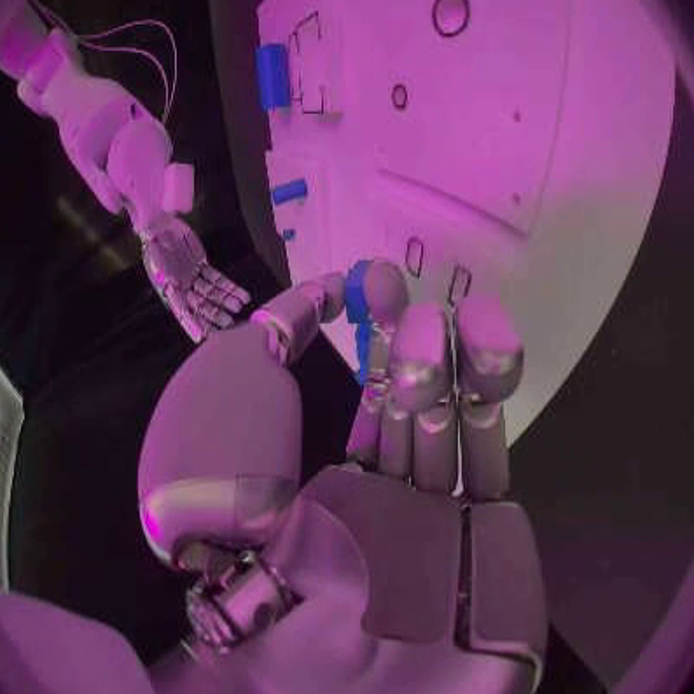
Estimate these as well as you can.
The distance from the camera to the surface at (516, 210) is 9 centimetres.
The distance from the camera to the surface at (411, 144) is 12 centimetres.
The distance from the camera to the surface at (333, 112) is 15 centimetres.
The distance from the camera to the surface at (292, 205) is 27 centimetres.
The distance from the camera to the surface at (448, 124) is 9 centimetres.
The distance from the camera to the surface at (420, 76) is 9 centimetres.
